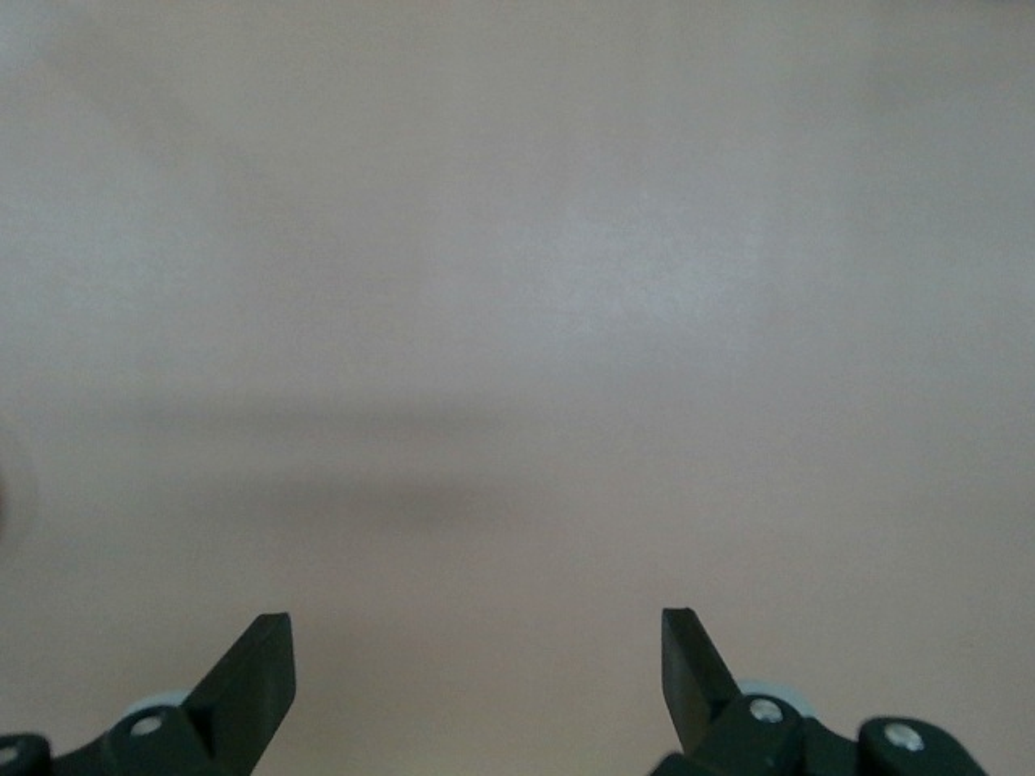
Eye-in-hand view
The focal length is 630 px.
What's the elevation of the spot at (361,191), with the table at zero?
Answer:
0.0 inches
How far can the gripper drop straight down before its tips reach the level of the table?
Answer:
18.2 inches
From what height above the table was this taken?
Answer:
24.4 inches
